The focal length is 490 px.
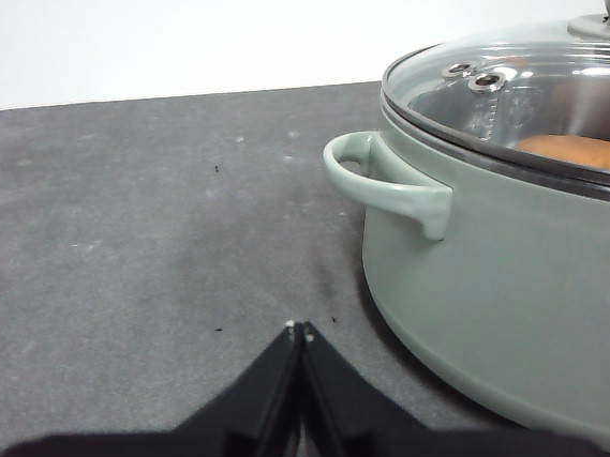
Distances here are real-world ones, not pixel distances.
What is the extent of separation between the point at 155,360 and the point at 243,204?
0.191 m

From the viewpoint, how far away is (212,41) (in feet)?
2.369

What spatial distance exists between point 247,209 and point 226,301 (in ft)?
0.423

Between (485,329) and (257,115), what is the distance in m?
0.511

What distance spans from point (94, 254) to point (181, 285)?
0.287ft

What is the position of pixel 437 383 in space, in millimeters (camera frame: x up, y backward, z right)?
(-83, -260, 71)

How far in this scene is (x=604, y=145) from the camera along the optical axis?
0.920ft

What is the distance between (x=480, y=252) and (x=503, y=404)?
0.241 ft

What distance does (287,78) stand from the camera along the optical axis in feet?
2.523

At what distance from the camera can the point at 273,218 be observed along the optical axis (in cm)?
41.8

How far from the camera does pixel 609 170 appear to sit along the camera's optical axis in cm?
16.0

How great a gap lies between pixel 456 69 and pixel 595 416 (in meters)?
0.215

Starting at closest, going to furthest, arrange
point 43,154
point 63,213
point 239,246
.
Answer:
point 239,246, point 63,213, point 43,154

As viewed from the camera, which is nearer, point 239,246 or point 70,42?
point 239,246

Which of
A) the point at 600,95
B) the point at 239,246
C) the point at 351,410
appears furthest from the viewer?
the point at 239,246

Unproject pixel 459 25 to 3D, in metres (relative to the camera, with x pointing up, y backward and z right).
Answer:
(0.315, -0.767, 0.238)

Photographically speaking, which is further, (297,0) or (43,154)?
(297,0)

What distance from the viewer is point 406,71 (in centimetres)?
28.8

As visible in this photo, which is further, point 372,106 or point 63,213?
point 372,106

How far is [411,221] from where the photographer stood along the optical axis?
217 mm

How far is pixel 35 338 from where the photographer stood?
29.7cm

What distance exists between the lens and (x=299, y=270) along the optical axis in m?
0.353

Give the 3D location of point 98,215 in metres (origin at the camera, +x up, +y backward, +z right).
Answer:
(0.011, -0.431, -0.183)
